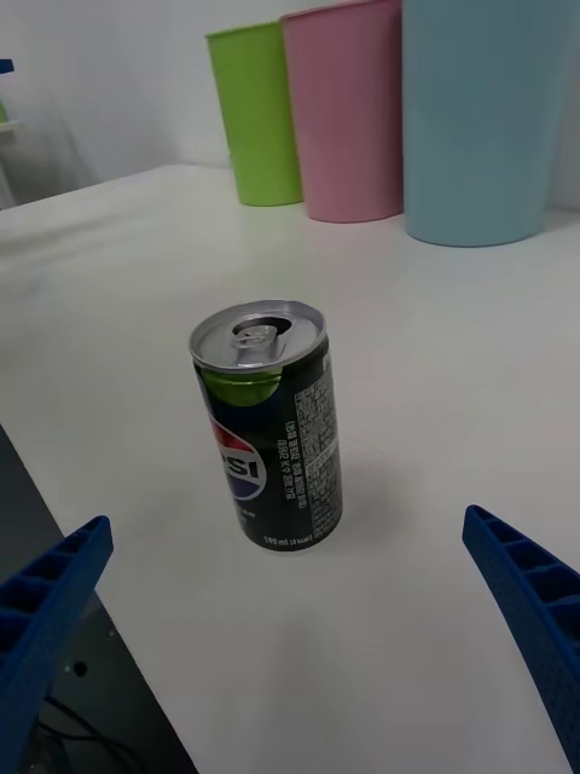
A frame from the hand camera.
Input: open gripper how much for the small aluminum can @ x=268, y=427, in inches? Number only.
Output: 1.9
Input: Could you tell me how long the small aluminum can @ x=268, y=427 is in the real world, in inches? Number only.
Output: 4.4
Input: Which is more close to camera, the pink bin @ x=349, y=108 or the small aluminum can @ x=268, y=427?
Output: small aluminum can
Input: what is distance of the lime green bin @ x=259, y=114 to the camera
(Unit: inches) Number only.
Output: 25.4
